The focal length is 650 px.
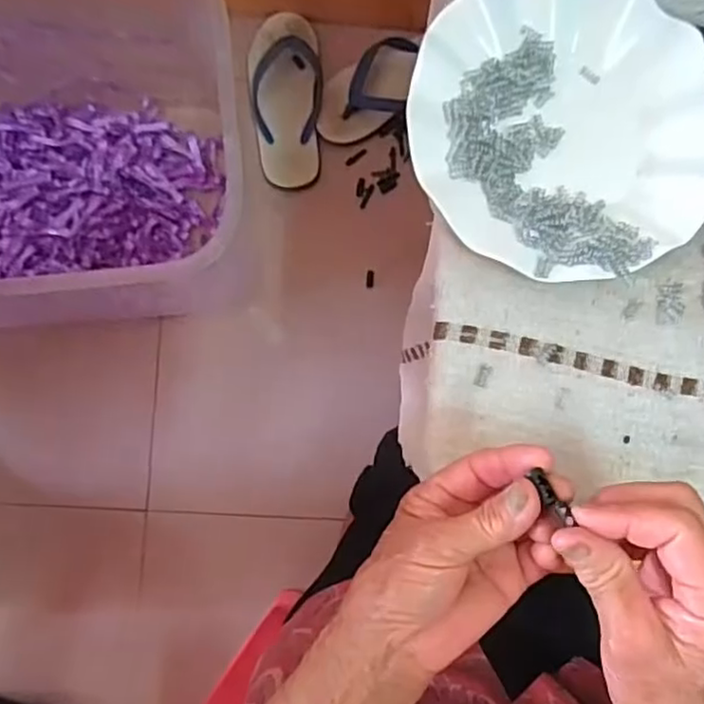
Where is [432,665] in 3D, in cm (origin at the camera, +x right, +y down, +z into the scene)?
(4.0, 15.5, 30.2)

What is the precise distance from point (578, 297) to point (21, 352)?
71.5 cm

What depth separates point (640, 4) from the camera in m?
0.406

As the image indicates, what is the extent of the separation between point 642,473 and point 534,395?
0.081 metres

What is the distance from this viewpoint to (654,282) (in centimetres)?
39.1

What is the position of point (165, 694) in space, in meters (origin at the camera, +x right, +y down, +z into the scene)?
(-0.237, 0.439, 0.812)

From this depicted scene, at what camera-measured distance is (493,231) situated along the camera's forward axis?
1.260 ft

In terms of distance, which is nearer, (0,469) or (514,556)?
(514,556)

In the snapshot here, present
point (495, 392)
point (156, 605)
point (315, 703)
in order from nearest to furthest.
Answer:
point (315, 703)
point (495, 392)
point (156, 605)

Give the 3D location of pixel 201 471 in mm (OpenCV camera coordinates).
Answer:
(-197, 163, 884)

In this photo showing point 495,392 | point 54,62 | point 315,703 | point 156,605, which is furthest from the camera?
point 54,62

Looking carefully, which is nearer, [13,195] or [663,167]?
[663,167]

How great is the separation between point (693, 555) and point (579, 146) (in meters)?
0.260

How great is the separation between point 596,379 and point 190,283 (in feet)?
2.109

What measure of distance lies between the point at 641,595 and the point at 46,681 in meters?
0.838

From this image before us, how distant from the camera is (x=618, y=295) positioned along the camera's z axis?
1.281ft

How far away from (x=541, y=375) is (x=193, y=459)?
24.11 inches

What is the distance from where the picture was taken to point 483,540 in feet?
0.959

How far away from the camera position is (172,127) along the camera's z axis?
0.943 meters

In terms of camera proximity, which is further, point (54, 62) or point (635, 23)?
point (54, 62)

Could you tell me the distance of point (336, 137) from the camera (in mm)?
932

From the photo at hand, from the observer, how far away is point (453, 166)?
39.5cm

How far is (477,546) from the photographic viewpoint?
29.3 cm
